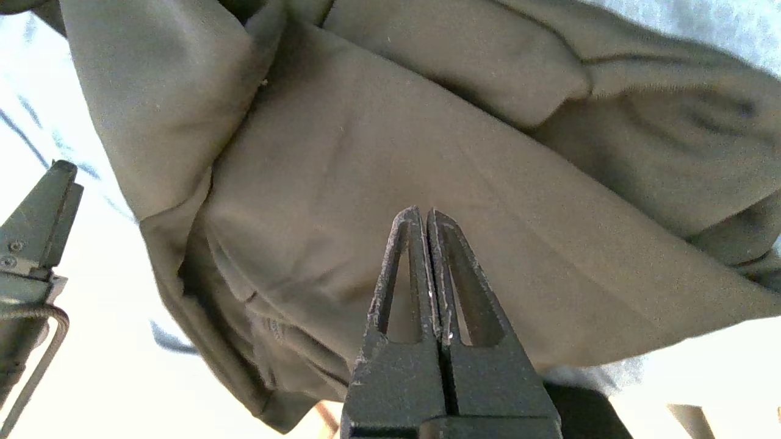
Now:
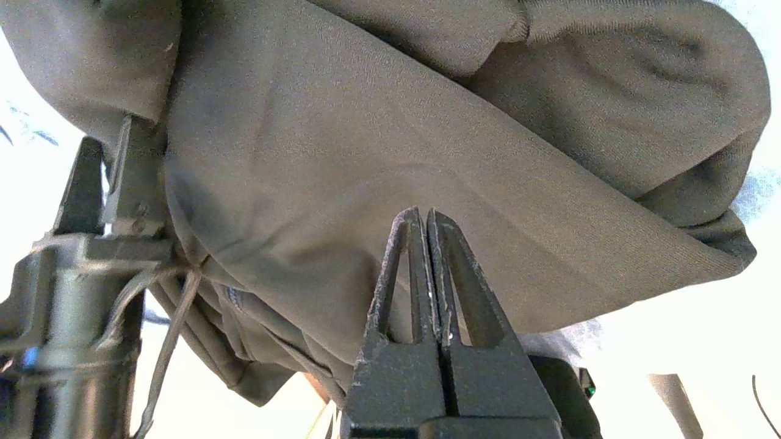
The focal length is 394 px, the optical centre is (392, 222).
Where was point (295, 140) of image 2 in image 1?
[364, 183]
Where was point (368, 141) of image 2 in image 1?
[433, 184]
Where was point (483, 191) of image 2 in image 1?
[543, 231]
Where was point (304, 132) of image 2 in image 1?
[373, 176]
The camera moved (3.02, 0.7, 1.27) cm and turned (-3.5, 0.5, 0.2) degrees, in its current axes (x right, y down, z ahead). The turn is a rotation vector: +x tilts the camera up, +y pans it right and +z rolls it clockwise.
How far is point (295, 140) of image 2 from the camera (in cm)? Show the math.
In image 1: (364, 183)
Lens distortion: small
With the camera's turn undone = (364, 183) rotated by (3.5, -0.5, -0.2) degrees = (360, 159)
Shift in x = 360 - 295 = 65 px
Pixels from centre = 360 - 392 = -32 px
Depth = (focal length · move right - pixels from centre · move ahead) / shift = (394 · 3.02 - (-32) · 1.27) / 65 = (1189.88 - (-40.64)) / 65 = 1230.52 / 65 = 18.9 cm
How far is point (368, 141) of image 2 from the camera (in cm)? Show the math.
In image 1: (433, 184)
Lens distortion: small
With the camera's turn undone = (433, 184) rotated by (3.5, -0.5, -0.2) degrees = (430, 159)
Shift in x = 430 - 368 = 62 px
Pixels from centre = 430 - 392 = 38 px
Depth = (focal length · move right - pixels from centre · move ahead) / shift = (394 · 3.02 - 38 · 1.27) / 62 = (1189.88 - 48.26) / 62 = 1141.62 / 62 = 18.4 cm
